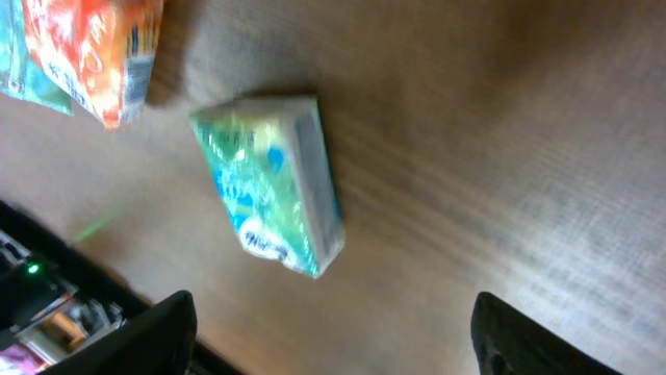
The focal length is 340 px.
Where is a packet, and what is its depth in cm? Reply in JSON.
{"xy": [260, 136], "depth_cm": 11.8}
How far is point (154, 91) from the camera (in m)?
0.181
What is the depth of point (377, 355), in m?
0.218
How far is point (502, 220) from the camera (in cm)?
12.5
